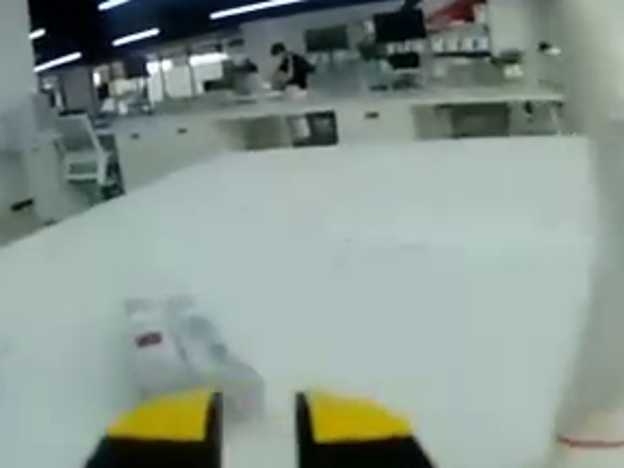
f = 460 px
- Is the spot at column 137, row 46 farther from the camera than the counter at column 432, row 245?
- yes
- How much farther from the camera is the spot at column 66, row 189 than the spot at column 261, row 371?
- roughly 294 cm
- Distance from the counter at column 432, row 245 to the spot at column 226, row 27?
- roughly 484 cm
- Is distance camera to the spot at column 226, row 27 smaller than 200 cm?
- no
